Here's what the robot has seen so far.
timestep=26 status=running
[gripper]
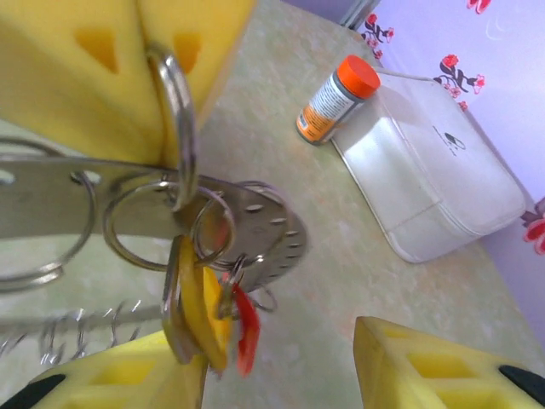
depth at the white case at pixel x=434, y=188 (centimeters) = 37.3
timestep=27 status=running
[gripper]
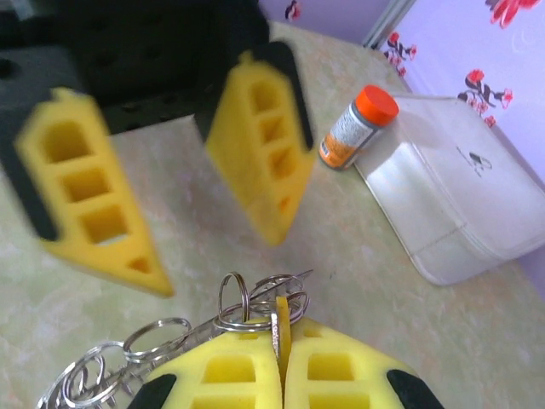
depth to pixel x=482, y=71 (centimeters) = 60.4
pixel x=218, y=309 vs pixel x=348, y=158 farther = pixel x=348, y=158
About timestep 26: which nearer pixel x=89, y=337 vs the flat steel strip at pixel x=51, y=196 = flat steel strip at pixel x=51, y=196
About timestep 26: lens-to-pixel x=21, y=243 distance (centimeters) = 22.2
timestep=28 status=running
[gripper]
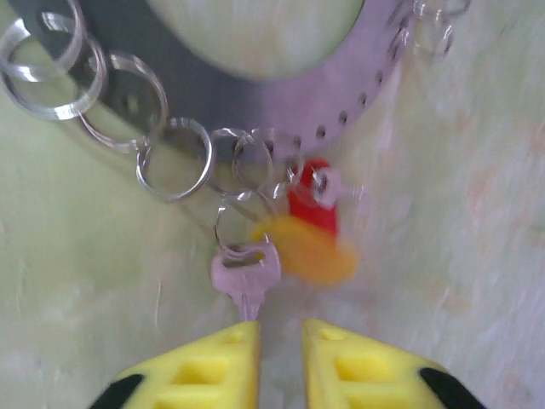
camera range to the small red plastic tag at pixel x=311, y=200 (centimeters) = 13.3
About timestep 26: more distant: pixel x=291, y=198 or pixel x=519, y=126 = pixel x=519, y=126
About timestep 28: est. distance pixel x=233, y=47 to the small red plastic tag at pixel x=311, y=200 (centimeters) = 6.3
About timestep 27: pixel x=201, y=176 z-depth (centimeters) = 35.9
